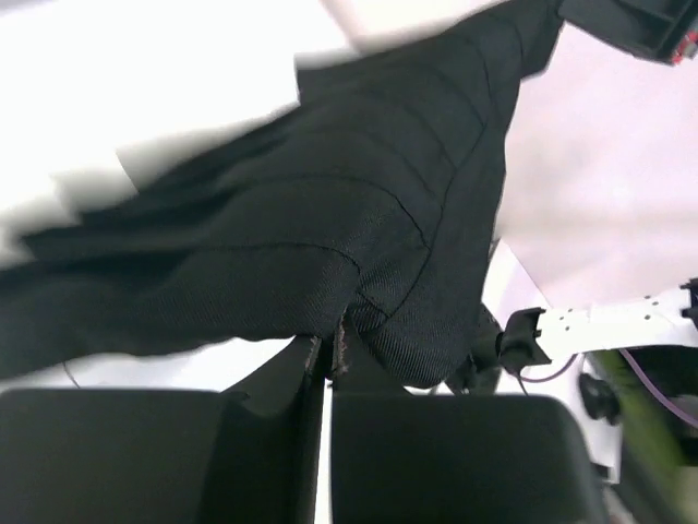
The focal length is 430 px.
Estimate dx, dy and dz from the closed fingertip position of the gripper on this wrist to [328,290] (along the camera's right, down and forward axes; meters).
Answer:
(-0.001, -0.009, -0.021)

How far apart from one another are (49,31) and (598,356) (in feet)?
4.07

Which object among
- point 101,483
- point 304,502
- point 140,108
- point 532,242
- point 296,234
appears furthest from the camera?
point 532,242

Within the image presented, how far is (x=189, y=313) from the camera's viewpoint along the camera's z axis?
136 millimetres

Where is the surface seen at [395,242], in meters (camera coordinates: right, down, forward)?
(0.016, -0.008, 0.158)

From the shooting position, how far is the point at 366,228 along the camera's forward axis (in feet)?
0.48

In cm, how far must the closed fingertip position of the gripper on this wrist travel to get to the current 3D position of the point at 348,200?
4.0

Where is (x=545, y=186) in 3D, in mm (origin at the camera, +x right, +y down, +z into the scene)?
(372, -149, 809)

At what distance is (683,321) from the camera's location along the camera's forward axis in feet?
1.63

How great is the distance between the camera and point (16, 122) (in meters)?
0.41

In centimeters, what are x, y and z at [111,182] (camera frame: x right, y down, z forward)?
(-25.6, -8.7, 45.0)

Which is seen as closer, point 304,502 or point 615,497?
point 304,502

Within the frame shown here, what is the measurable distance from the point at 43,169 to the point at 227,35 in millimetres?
325

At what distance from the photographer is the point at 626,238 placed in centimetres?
80.3

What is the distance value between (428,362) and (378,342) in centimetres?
2.4

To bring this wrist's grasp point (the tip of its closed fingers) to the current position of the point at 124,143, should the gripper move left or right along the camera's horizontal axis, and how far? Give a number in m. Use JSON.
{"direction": "left", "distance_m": 0.247}

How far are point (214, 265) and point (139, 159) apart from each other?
40.2 cm

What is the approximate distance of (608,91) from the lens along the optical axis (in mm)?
664

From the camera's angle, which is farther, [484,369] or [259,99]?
[484,369]

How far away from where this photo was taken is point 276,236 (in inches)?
5.64

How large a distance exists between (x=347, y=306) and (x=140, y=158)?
43.8 centimetres

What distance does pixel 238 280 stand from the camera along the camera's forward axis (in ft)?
0.45

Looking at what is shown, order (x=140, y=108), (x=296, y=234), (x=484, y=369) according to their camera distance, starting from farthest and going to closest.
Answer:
1. (x=484, y=369)
2. (x=140, y=108)
3. (x=296, y=234)

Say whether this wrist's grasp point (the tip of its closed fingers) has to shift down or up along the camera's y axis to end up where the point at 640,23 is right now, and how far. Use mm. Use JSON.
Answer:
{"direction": "up", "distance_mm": 191}

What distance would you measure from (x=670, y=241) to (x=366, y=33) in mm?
674

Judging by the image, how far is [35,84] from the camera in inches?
16.72

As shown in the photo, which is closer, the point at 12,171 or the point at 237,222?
the point at 237,222
